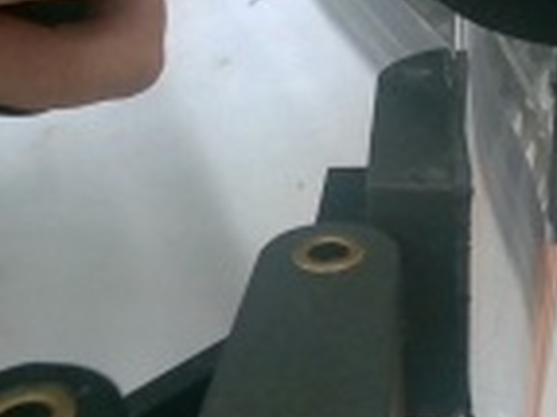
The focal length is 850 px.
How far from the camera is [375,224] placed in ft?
0.260

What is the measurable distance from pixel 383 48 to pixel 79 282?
13.3 cm

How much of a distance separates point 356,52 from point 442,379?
0.806 feet

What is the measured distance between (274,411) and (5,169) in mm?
276

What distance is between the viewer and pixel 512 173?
8.7 cm

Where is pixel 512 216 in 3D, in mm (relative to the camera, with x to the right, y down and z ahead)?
(26, 1, 90)

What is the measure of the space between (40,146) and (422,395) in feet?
0.851

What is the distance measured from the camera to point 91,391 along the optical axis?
0.216 feet

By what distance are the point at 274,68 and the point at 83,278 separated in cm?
10.3

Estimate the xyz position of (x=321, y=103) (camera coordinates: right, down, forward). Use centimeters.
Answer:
(1.6, -3.7, 30.2)

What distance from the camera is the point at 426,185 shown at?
0.077 metres

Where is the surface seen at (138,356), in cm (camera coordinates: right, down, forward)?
(-3.7, 4.0, 24.9)

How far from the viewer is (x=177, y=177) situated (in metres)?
0.294

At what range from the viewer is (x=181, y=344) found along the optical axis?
0.248 meters

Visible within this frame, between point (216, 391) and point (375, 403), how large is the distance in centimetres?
1.1

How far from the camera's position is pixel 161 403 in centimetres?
7.4

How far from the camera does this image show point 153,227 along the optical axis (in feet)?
0.923

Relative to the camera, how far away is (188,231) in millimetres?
277
